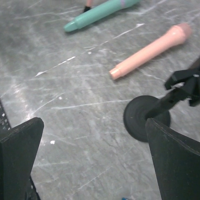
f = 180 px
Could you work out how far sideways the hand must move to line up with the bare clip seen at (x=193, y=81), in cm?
Right: 11.8 cm.
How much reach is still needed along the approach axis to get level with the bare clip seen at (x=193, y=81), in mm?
75 mm.
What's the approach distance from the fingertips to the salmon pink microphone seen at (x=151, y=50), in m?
0.296 m.
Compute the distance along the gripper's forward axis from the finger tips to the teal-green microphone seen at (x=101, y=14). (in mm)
407 mm.
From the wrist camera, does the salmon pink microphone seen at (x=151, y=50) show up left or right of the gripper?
Right.
